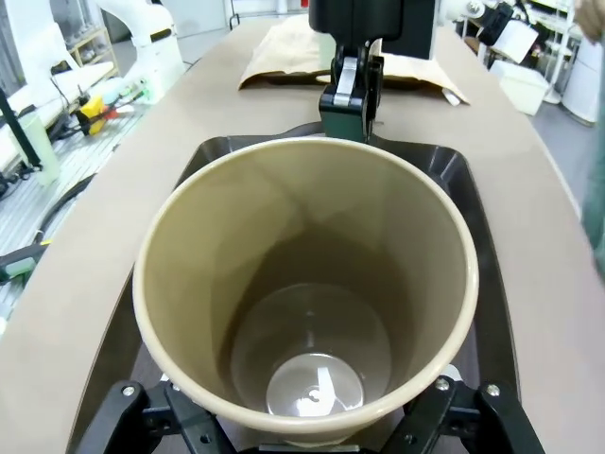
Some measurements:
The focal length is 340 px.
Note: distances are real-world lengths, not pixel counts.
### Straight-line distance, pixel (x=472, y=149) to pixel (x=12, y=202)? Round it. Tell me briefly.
Straight line: 93cm.

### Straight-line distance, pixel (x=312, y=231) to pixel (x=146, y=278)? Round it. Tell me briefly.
Straight line: 7cm.

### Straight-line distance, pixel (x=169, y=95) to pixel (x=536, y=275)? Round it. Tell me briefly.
Straight line: 58cm.

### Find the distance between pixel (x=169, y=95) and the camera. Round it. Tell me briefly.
Pixel (x=169, y=95) sits about 52cm away.

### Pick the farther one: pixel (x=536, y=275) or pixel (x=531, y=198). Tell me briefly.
Pixel (x=531, y=198) is more distant.

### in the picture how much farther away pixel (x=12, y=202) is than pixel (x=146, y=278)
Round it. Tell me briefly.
By about 52cm.

